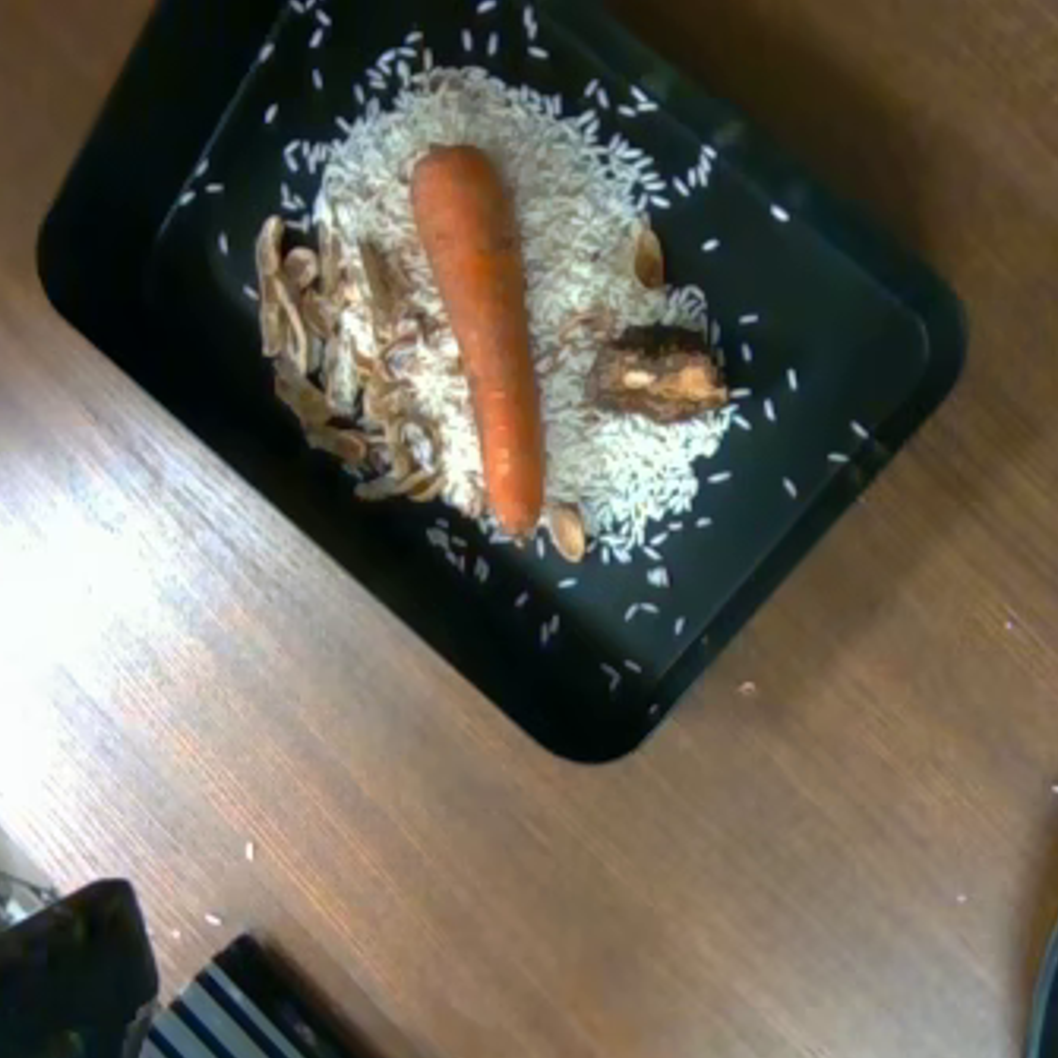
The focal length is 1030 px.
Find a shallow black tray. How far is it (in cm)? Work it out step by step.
Pixel: (181, 181)
Opposite edges: (281, 509), (671, 66)
Apparent size = sqrt((671 - 281)^2 + (509 - 66)^2) = 590 px
Actual size ≈ 19.6 cm
Distance from the camera = focal length * actual size / apparent size = 1030 * 19.6 / 590 = 34.2 cm
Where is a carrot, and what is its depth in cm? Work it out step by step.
Pixel: (459, 200)
Opposite edges: (446, 146), (539, 517)
Apparent size = sqrt((539 - 446)^2 + (517 - 146)^2) = 382 px
Actual size ≈ 12.0 cm
Distance from the camera = focal length * actual size / apparent size = 1030 * 12.0 / 382 = 32.4 cm
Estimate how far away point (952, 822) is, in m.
0.345
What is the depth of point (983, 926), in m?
0.348
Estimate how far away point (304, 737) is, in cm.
40.3
